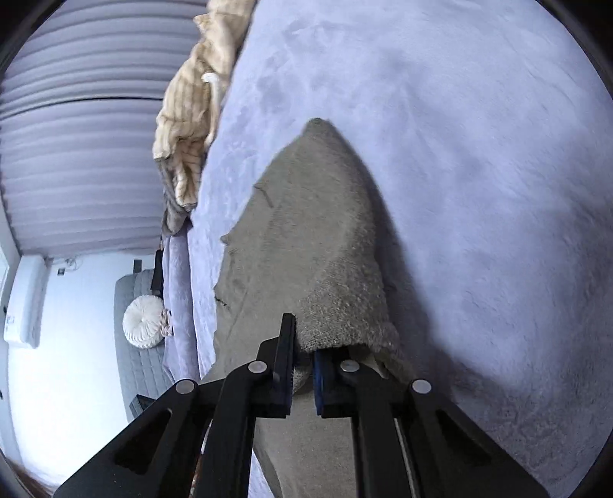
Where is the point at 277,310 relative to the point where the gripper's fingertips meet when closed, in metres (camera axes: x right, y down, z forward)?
(-0.020, 0.006, 0.067)

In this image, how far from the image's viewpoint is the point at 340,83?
12.4 cm

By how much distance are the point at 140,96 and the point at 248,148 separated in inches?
62.17

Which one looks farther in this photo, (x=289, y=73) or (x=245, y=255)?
(x=245, y=255)

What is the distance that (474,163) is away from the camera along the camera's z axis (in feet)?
0.230

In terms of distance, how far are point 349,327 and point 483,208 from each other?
0.242ft

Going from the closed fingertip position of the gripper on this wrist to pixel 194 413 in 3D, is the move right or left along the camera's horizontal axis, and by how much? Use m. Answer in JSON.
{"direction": "left", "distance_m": 0.036}

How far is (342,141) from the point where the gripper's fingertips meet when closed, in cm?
11.4

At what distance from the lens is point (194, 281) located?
57.8cm

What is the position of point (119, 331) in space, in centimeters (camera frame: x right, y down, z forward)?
(-128.3, 50.1, 126.0)

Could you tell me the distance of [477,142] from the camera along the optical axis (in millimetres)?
66

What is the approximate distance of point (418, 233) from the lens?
0.323 ft

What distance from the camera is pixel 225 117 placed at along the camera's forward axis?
1.013 feet

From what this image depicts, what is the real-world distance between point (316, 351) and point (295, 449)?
7.13 inches

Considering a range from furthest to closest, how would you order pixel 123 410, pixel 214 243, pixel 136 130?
pixel 136 130, pixel 123 410, pixel 214 243

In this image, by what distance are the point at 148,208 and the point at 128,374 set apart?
136.7 centimetres

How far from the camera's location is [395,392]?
6.8cm

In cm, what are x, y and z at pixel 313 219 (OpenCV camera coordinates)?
(0.9, -2.8, 15.5)

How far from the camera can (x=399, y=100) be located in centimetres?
9.3

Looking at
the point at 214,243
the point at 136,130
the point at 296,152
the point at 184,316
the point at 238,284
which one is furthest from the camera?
the point at 136,130

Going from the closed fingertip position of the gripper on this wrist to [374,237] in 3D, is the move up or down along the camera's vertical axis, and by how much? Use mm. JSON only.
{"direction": "up", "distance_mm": 48}

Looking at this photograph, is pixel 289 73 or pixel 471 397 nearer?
pixel 471 397

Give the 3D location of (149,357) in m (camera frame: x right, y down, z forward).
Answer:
(-0.975, 0.629, 1.210)

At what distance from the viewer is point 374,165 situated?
11.6 centimetres

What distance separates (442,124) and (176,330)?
804mm

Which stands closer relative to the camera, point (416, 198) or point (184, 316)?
point (416, 198)

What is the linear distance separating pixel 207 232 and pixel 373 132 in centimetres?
34.3
